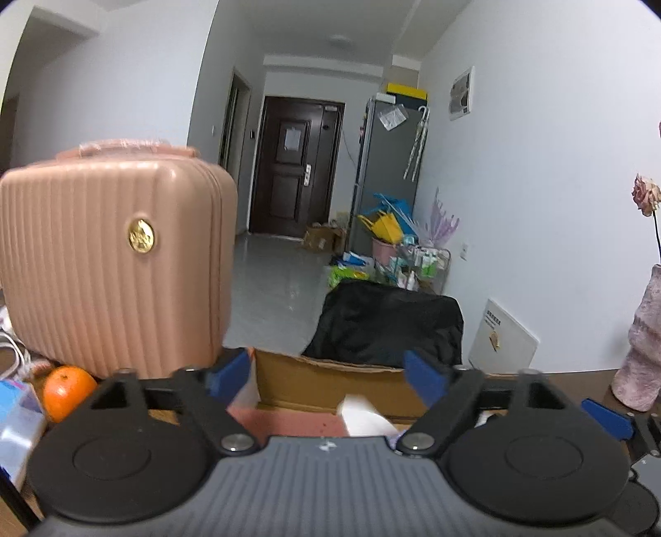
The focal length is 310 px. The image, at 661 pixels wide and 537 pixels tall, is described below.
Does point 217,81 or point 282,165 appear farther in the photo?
point 282,165

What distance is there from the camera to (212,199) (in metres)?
0.244

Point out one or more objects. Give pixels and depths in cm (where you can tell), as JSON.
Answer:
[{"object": "white wedge sponge", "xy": [364, 415]}, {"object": "cardboard box", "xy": [331, 382], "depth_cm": 29.1}, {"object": "black-covered chair", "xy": [388, 326], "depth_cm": 104.3}, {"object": "pink ribbed suitcase", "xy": [112, 264], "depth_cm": 21.3}, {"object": "orange", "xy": [66, 393]}, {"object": "pink sponge", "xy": [285, 421], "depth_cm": 15.3}]

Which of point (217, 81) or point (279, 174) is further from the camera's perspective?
point (279, 174)

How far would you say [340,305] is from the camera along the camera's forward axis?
1.054m

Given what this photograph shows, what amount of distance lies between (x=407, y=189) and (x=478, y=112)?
1229 millimetres

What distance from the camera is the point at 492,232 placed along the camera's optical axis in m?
1.326

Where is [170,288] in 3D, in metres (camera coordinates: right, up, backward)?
(-0.125, -0.010, -0.222)

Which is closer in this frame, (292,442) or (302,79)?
(292,442)

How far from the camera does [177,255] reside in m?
0.217

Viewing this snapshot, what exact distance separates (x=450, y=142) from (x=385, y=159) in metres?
0.761

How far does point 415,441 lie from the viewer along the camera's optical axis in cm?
6.0

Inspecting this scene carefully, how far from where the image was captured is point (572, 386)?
1.228ft

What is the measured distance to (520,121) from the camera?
1062mm

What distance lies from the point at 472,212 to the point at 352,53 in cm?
302.0

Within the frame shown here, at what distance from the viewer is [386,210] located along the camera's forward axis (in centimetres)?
246.6

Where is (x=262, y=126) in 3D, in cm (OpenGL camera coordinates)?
(-96.2, 218.4, -405.5)

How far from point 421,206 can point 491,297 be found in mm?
1396
